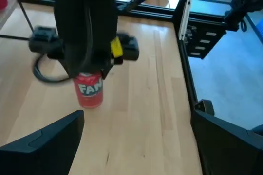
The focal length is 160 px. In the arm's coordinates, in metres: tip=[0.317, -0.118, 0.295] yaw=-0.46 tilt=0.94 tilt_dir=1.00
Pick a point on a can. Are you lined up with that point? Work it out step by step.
Can: at (90, 89)
Going straight down, the gripper lands at: (107, 168)
Offset right in the picture ≈ -0.049 m
Offset up in the picture ≈ 0.144 m
Picture right, in the arm's axes = (cos(yaw), sin(yaw)) = (cos(-0.46), sin(-0.46)) = (0.896, -0.444)
Picture up, in the arm's axes = (-sin(yaw), cos(yaw)) = (0.444, 0.896)
Move = offset right × picture right + offset up × picture up = -0.049 × (0.896, -0.444) + 0.144 × (0.444, 0.896) = (0.020, 0.151) m
Goal = tip + move = (0.317, -0.118) + (0.020, 0.151) = (0.337, 0.033) m
Length of the move = √(0.020² + 0.151²) = 0.152 m
Lined up (within 0.02 m)? 0.152 ≥ 0.02, so no
